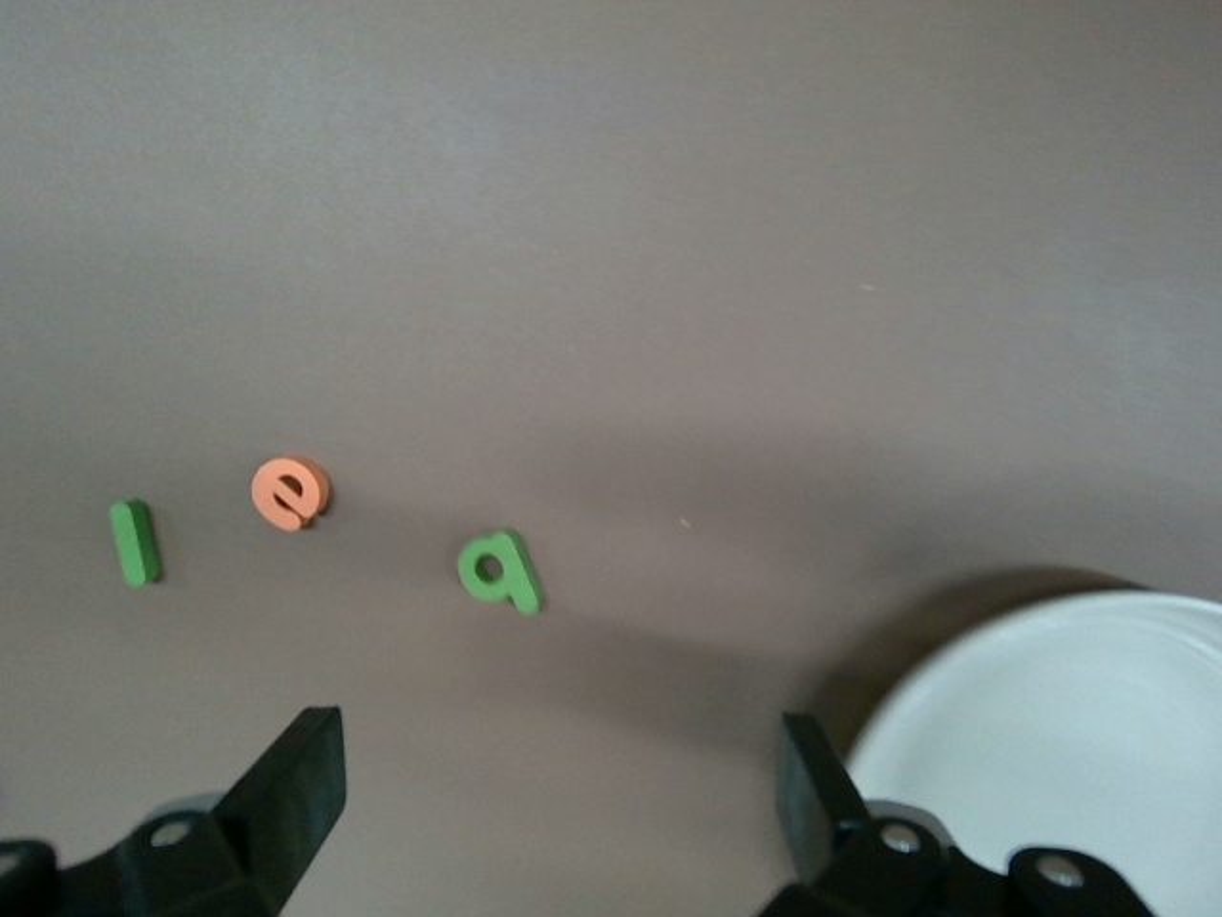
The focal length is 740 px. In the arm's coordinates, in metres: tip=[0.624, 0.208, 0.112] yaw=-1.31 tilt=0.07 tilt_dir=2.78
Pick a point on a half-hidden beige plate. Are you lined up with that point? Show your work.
Half-hidden beige plate: pixel (1070, 736)
Spot straight below the gripper: (595, 567)
Offset right in the picture ≈ 0.180 m
Offset up in the picture ≈ -0.068 m
Picture right, in the arm's axes = (cos(yaw), sin(yaw)) = (cos(-1.31), sin(-1.31)) = (0.258, -0.966)
Picture up, in the arm's axes = (-sin(yaw), cos(yaw)) = (0.966, 0.258)
Move = offset right × picture right + offset up × picture up = 0.180 × (0.258, -0.966) + (-0.068) × (0.966, 0.258) = (-0.019, -0.191) m
New position = tip + move = (0.624, 0.208) + (-0.019, -0.191) = (0.605, 0.017) m
Distance to move = √((-0.019)² + (-0.191)²) = 0.192 m
Lined up (within 0.02 m)? 0.192 ≥ 0.02, so no
